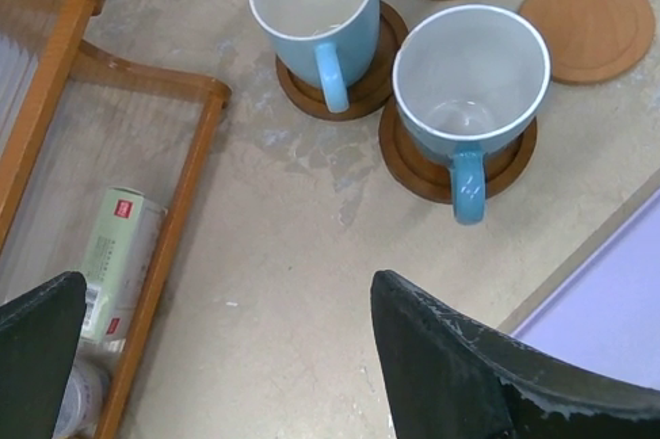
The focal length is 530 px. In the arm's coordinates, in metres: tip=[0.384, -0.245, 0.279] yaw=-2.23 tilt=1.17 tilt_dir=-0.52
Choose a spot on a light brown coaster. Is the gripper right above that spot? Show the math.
Light brown coaster: at (594, 19)
Going straight down, the gripper lands at: (350, 334)
Gap right in the image ~ 0.191 m
Gap up in the image ~ 0.217 m
Image right, in the arm's axes = (cos(yaw), sin(yaw)) = (cos(-2.23), sin(-2.23)) = (-0.612, -0.790)
Image up, in the arm's axes = (-sin(yaw), cos(yaw)) = (0.790, -0.612)
Move = gap right * image right + gap up * image up = 0.191 * (-0.612, -0.790) + 0.217 * (0.790, -0.612) = (0.055, -0.284) m
Target = tip + move = (0.384, -0.245) + (0.055, -0.284) = (0.439, -0.529) m
Distance to move = sqrt(0.055**2 + (-0.284)**2) = 0.289 m
Lined up (within 0.02 m)? 0.289 >= 0.02, so no
